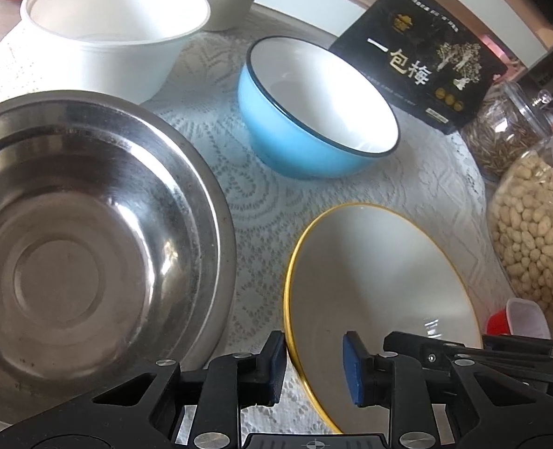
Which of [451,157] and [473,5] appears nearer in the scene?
[451,157]

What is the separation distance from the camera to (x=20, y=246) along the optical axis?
0.528 feet

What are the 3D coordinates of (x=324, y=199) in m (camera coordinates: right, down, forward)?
(0.041, -0.021, 0.298)

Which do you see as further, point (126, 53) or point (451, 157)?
point (451, 157)

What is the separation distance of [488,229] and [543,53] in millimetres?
2019

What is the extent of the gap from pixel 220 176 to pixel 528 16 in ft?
7.334

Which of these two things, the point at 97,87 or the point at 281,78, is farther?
the point at 281,78

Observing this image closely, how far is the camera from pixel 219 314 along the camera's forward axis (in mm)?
149

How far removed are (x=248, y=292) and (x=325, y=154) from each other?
10.4 centimetres

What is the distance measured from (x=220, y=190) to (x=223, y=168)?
9.3 cm

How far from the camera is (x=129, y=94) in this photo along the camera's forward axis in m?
0.228

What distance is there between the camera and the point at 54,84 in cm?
19.9

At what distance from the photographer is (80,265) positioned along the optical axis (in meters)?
0.175

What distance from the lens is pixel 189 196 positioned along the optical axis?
0.178 meters

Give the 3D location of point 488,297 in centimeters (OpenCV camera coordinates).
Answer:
(24.4, 8.2, 34.3)

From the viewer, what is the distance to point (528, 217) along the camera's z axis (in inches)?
13.52

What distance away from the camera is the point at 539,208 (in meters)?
0.336

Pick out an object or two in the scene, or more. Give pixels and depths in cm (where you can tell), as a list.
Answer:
- seed jar (505, 134): 45.3 cm
- black snack packet (420, 69): 42.9 cm
- blue bowl (294, 153): 24.0 cm
- large steel bowl (70, 246): 17.7 cm
- plain white bowl (112, 41)
